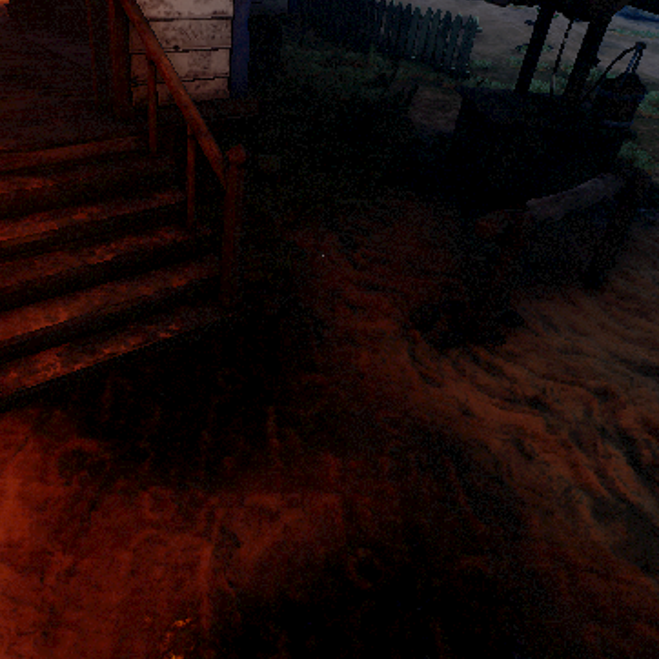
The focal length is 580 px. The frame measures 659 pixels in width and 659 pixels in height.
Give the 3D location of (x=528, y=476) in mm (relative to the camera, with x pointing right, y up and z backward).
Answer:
(1009, -777, -3204)

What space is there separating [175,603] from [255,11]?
9.23 metres

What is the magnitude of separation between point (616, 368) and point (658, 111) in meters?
8.31

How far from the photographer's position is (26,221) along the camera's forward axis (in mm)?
3390

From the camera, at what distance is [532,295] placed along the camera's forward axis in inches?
191

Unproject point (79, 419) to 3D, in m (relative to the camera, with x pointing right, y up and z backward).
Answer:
(-1.37, -0.49, -2.99)

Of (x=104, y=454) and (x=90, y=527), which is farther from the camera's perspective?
(x=104, y=454)

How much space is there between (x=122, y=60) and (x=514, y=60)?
38.2 feet

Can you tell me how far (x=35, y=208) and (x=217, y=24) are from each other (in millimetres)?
2161

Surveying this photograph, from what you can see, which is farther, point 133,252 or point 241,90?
point 241,90

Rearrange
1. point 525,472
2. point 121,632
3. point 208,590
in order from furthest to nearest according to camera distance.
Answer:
1. point 525,472
2. point 208,590
3. point 121,632

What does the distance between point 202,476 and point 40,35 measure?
6.24 metres

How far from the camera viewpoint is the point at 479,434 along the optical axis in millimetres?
3407

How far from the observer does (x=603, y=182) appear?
4.51 metres

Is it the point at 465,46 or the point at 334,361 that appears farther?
the point at 465,46

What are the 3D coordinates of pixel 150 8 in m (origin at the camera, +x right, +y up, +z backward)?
(-1.31, 2.29, -4.11)

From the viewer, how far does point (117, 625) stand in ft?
6.99

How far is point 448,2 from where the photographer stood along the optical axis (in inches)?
717

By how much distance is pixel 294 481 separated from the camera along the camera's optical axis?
2898mm

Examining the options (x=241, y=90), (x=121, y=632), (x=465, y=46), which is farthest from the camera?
(x=465, y=46)

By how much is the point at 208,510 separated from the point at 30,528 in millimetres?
797

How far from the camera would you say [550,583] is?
2686 millimetres

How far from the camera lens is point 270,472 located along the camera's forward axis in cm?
291
